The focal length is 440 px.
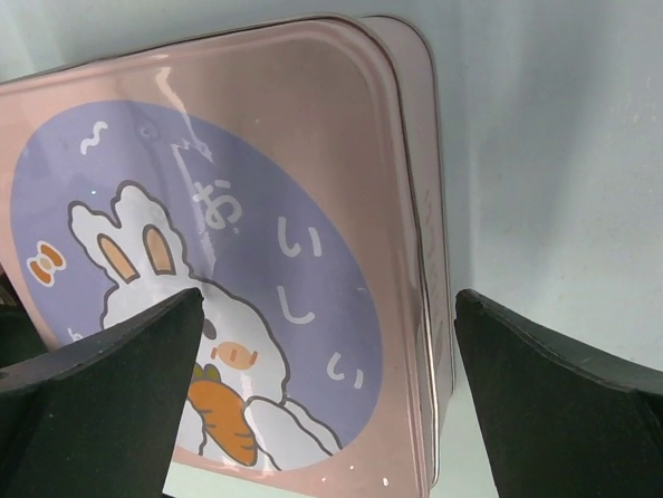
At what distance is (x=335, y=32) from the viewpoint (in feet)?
0.33

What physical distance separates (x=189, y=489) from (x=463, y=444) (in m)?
0.27

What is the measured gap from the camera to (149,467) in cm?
10.6

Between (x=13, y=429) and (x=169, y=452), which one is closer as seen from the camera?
(x=13, y=429)

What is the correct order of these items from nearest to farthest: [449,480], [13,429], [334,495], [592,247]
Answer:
[13,429] < [592,247] < [334,495] < [449,480]

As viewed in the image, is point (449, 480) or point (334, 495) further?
point (449, 480)

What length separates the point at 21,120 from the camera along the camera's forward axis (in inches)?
6.01

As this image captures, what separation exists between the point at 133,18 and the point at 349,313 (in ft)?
0.53

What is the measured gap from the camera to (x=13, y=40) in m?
0.22

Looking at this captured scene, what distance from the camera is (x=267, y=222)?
0.433 ft

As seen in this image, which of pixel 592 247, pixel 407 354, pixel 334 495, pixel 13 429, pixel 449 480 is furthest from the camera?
pixel 449 480

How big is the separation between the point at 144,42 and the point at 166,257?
103 mm

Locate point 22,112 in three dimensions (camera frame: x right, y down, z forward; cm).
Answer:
(-10.8, -4.8, 15.0)

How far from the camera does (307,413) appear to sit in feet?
0.54

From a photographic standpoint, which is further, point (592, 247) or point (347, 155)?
point (592, 247)

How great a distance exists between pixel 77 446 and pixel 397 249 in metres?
0.08

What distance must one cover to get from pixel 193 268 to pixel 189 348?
0.103ft

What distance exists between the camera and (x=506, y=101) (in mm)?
147

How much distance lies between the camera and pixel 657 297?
0.512 feet

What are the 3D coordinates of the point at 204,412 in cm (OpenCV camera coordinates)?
(-5.6, 7.2, 19.1)

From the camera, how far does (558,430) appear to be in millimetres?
82

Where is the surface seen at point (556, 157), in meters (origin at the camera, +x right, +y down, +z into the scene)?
(0.077, -0.031, 0.148)

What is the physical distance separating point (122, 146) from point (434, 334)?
121 millimetres
